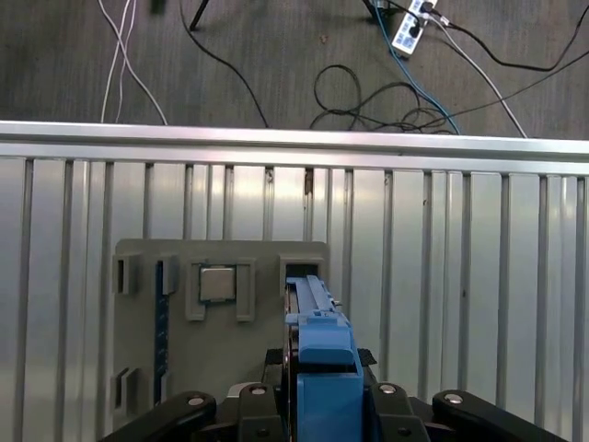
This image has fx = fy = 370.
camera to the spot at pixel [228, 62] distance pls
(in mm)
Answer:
1226
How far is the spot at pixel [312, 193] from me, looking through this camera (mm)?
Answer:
371
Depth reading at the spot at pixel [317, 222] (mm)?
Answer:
365
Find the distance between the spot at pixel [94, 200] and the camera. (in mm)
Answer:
362
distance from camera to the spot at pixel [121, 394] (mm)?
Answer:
329
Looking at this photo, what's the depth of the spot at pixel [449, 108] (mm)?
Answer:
1236
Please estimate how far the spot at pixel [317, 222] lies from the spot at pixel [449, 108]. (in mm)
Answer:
1083
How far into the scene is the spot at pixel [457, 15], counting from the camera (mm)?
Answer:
1234
